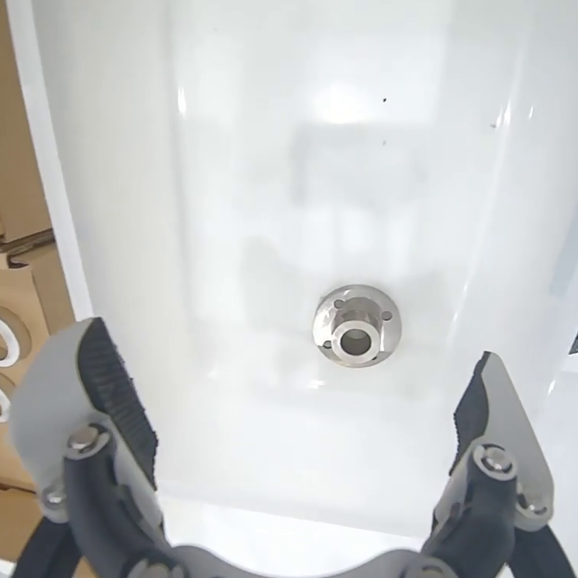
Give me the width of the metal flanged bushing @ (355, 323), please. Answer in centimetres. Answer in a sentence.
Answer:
A gripper closing on the metal flanged bushing @ (355, 323) needs an opening of about 5.5 centimetres.
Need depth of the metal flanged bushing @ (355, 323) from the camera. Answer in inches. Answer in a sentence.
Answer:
The camera is separated from the metal flanged bushing @ (355, 323) by 8.5 inches.
